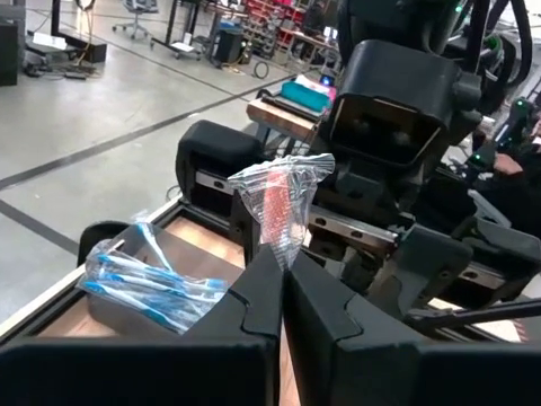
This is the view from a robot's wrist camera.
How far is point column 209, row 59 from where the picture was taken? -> It's roughly 580.1 cm from the lens.
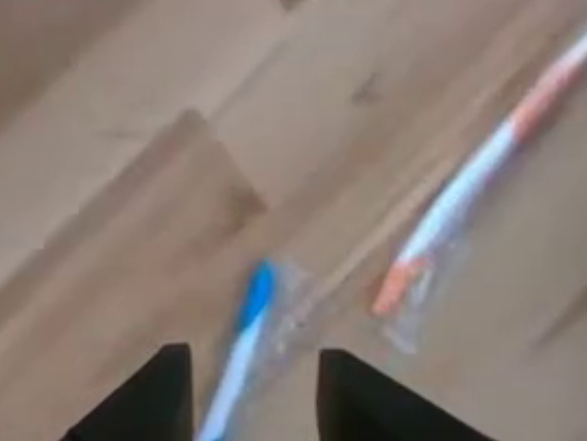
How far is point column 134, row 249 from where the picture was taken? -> It's roughly 21.7 cm from the lens.
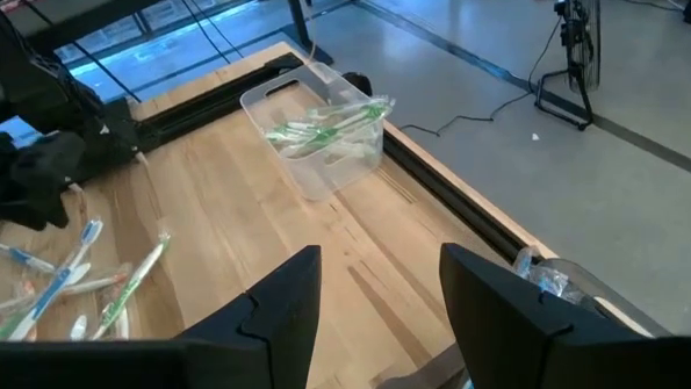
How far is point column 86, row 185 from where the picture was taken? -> It's roughly 60.4 cm from the lens.
